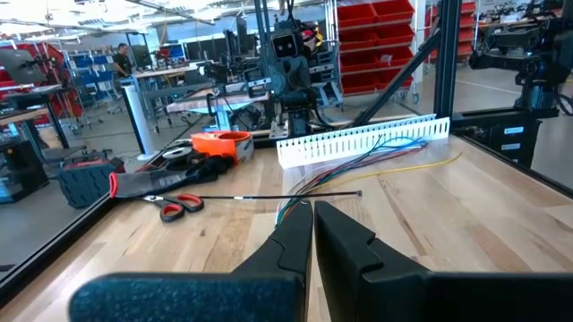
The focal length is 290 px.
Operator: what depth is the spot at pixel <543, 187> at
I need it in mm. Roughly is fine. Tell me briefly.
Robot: I'd estimate 432mm.
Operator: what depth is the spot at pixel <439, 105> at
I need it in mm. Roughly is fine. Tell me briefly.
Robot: 724mm from the camera.
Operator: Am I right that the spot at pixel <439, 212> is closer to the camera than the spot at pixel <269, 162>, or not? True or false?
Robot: True.
